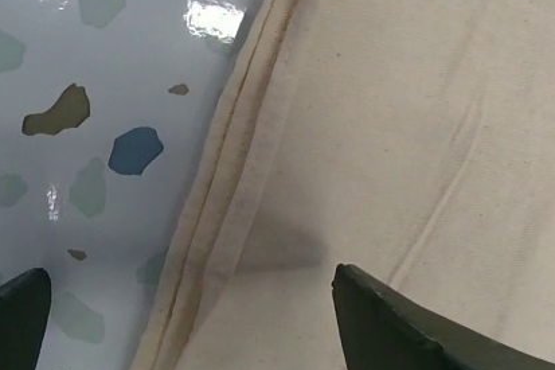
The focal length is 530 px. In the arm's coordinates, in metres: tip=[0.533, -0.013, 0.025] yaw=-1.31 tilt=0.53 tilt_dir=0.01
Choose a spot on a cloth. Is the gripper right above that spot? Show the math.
Cloth: pixel (429, 120)
Where the gripper would land: (189, 260)
Offset right in the image ≈ 0.071 m
Offset up in the image ≈ 0.040 m
Image right, in the arm's axes = (cos(yaw), sin(yaw)) = (cos(-1.31), sin(-1.31)) = (0.258, -0.966)
Image up, in the arm's axes = (-sin(yaw), cos(yaw)) = (0.966, 0.258)
Move = offset right · image right + offset up · image up = 0.071 · (0.258, -0.966) + 0.040 · (0.966, 0.258) = (0.057, -0.058) m
Target = tip + move = (0.533, -0.013) + (0.057, -0.058) = (0.590, -0.071) m
Distance to move = √(0.057² + (-0.058)²) = 0.081 m
Lined up (within 0.02 m)? 0.081 ≥ 0.02, so no
